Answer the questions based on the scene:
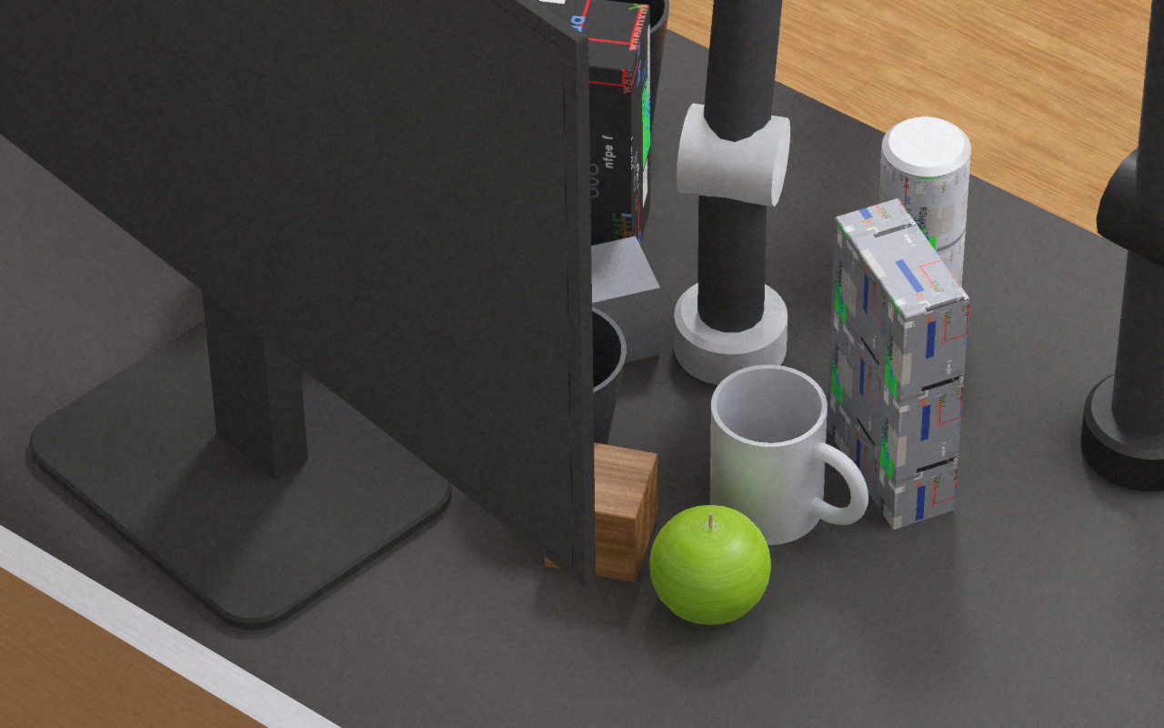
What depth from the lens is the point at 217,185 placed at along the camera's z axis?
2.363m

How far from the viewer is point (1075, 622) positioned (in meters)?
2.446

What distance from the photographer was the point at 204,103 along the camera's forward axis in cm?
232.6

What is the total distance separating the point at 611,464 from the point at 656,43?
1.113 feet

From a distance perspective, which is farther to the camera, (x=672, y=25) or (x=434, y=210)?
(x=672, y=25)

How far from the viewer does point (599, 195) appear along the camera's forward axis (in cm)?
261.5

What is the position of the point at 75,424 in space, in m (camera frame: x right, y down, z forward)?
(-0.303, 0.036, 2.556)

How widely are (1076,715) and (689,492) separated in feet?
0.909

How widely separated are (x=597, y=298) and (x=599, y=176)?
8.7 centimetres

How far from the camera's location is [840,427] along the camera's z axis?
2.534 meters

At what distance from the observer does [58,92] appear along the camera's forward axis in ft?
8.055

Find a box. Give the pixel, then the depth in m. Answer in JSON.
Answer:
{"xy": [897, 362], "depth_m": 2.412}

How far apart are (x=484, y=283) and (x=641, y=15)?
429 millimetres

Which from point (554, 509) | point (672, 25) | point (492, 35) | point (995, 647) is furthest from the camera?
point (672, 25)

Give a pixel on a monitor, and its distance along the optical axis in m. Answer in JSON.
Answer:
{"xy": [332, 258], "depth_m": 2.305}

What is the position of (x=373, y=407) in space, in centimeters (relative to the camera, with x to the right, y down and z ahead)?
(-11.5, 2.4, 235.6)

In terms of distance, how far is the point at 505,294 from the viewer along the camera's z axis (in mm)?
2182

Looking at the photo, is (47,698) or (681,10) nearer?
(47,698)

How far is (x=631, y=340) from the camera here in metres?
2.591
